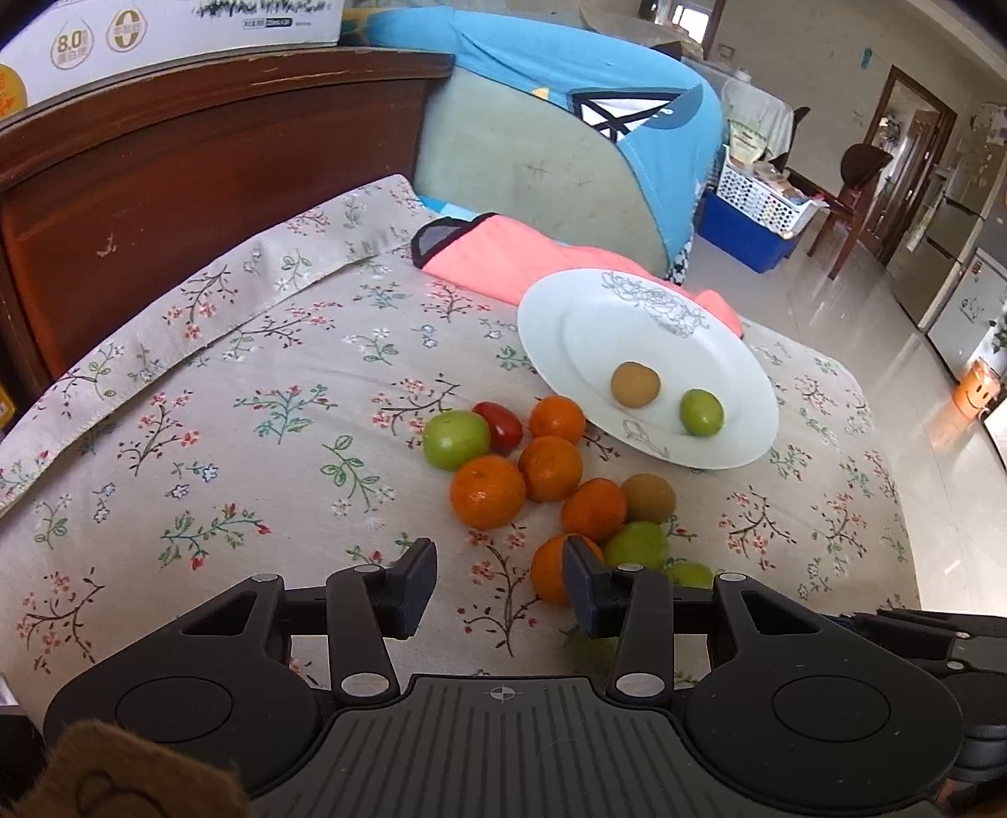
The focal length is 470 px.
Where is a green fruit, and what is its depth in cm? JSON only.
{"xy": [456, 435], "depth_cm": 21.7}
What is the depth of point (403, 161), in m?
0.45
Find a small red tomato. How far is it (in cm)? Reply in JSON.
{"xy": [505, 427], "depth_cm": 24.0}
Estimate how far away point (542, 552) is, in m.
0.19
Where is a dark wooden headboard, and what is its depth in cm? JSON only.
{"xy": [173, 202], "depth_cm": 21.9}
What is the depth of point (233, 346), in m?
0.27
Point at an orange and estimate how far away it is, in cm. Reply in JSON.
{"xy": [488, 487], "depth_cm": 20.1}
